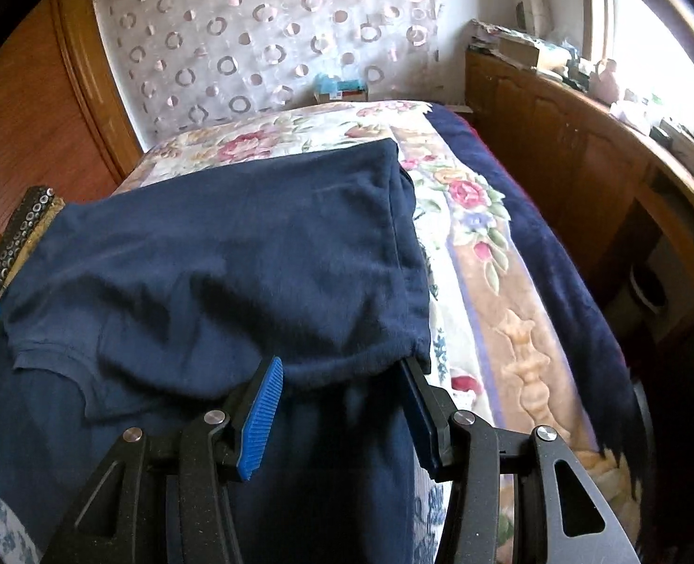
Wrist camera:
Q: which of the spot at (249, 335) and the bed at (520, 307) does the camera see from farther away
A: the bed at (520, 307)
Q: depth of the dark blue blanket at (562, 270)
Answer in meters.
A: 0.464 m
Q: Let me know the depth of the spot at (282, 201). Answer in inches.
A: 7.4 in
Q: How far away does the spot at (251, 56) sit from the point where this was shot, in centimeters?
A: 134.8 cm
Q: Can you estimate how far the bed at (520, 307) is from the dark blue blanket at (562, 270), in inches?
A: 6.1 in
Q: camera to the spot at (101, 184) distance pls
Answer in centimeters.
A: 87.1 cm
